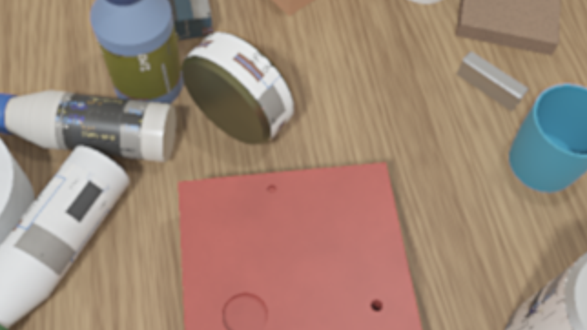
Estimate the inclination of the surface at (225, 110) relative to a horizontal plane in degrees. 90°.
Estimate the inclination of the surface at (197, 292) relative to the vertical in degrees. 90°.
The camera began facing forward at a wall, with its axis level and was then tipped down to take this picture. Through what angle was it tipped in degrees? 62°.
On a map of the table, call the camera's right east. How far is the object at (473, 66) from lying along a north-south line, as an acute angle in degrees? 54°.
